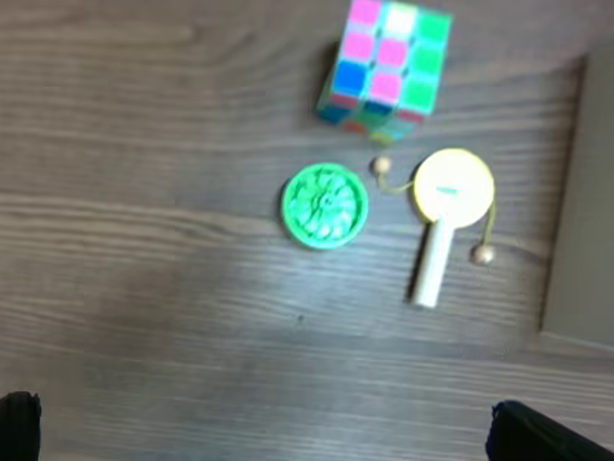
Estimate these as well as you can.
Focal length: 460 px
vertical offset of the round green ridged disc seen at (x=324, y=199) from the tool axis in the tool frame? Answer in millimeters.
The up/down offset of the round green ridged disc seen at (x=324, y=199) from the tool axis, in gripper coordinates, is 21 mm down.
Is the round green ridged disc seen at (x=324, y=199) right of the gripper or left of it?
Hmm, right.
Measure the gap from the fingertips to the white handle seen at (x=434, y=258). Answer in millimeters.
Around 221 mm to the white handle seen at (x=434, y=258).
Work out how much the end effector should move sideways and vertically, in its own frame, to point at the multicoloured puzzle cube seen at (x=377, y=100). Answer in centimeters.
To center the multicoloured puzzle cube seen at (x=377, y=100) on the tool axis, the gripper moves 5.9 cm right and 3.7 cm up.
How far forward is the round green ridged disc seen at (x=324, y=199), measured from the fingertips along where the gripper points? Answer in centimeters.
Roughly 19.3 cm.
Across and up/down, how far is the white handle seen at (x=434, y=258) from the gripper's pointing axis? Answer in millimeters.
In the gripper frame, pointing the fingers straight at the white handle seen at (x=434, y=258) calls for a shift of 104 mm right and 57 mm down.
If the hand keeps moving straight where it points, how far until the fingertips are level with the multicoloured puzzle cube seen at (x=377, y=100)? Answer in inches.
About 7.4 in, forward only.
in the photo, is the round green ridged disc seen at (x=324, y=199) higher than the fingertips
Yes.
